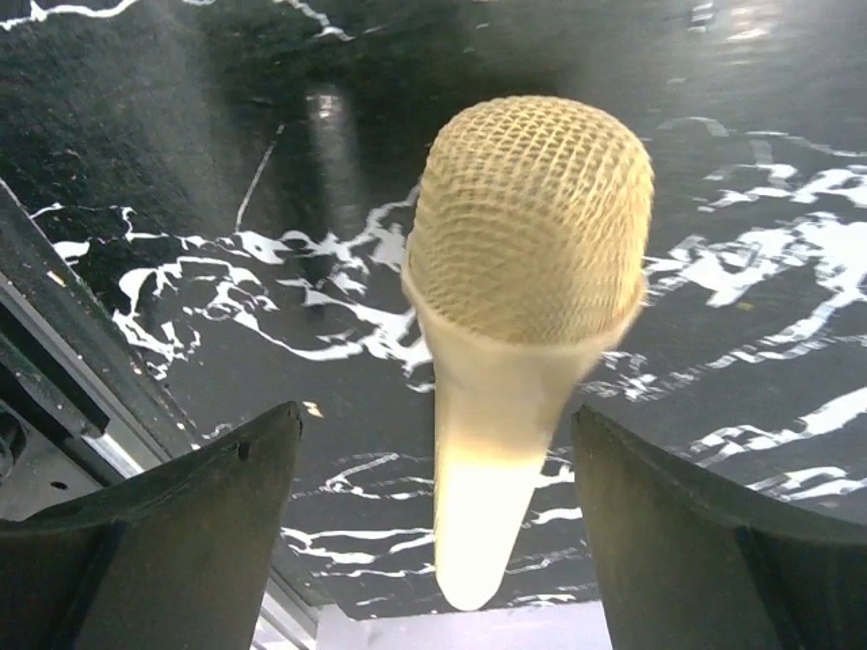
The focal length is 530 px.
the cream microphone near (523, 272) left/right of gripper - Right.
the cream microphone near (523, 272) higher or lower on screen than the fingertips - Higher.
